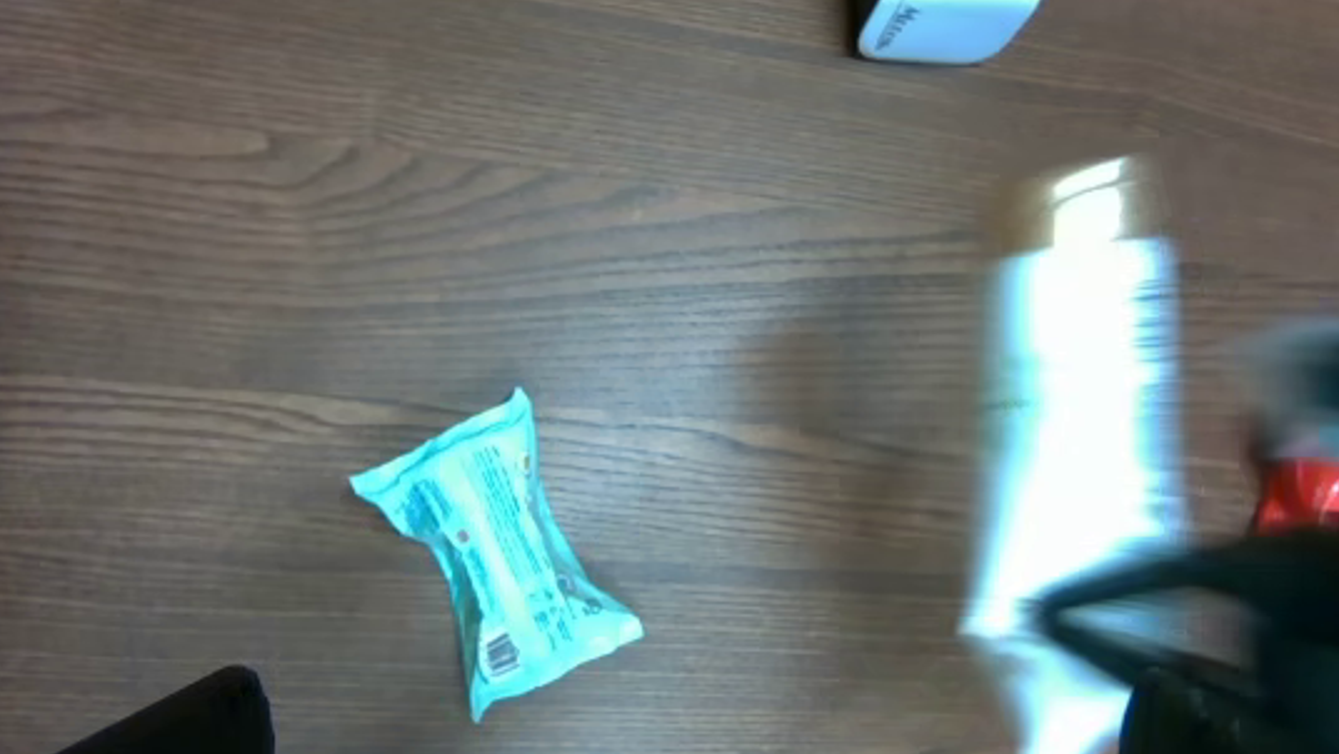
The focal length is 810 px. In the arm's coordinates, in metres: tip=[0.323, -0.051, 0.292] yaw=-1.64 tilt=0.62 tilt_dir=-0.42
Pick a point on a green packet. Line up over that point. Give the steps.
Green packet: pixel (460, 498)
Spot straight below the gripper: (532, 575)
Offset right in the picture ≈ -0.031 m
Offset up in the picture ≈ 0.033 m
Picture right, in the arm's axes = (cos(yaw), sin(yaw)) = (cos(-1.64), sin(-1.64)) = (-0.069, -0.998)
Picture up, in the arm's axes = (-sin(yaw), cos(yaw)) = (0.998, -0.069)
Move = offset right * picture right + offset up * picture up = -0.031 * (-0.069, -0.998) + 0.033 * (0.998, -0.069) = (0.035, 0.029) m
Goal = tip + move = (0.323, -0.051) + (0.035, 0.029) = (0.358, -0.022) m
Distance to move = sqrt(0.035^2 + 0.029^2) = 0.045 m
Lined up already (within 0.02 m)? 0.045 >= 0.02, so no
